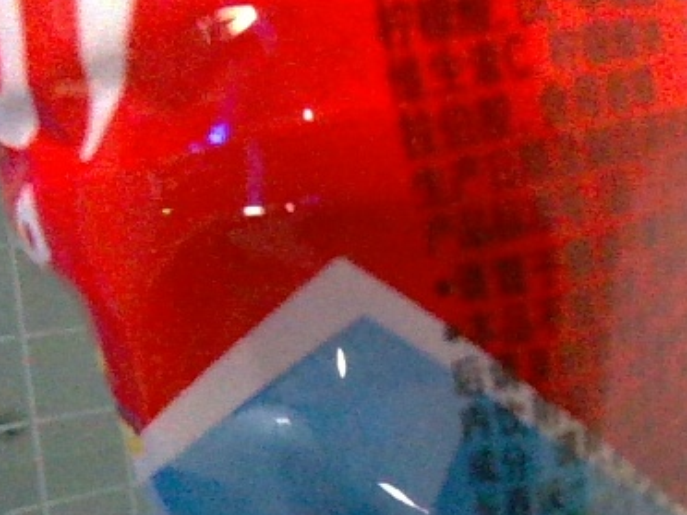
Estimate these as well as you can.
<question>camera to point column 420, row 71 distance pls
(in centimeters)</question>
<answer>5.9</answer>
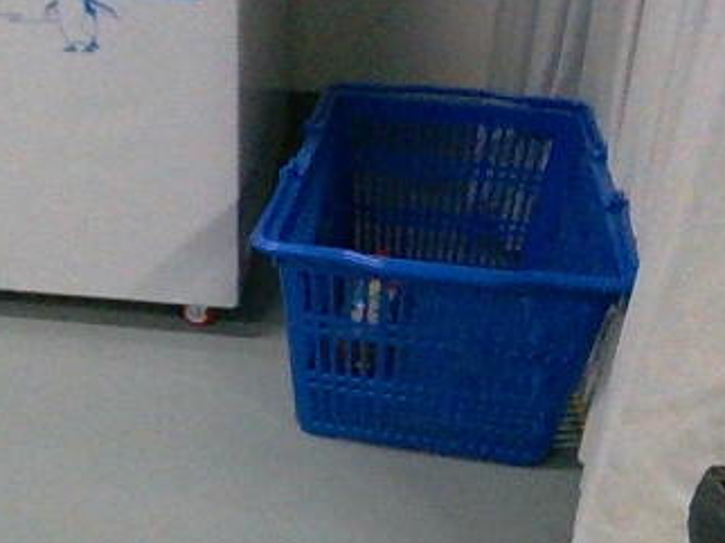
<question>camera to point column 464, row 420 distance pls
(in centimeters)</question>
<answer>86.7</answer>
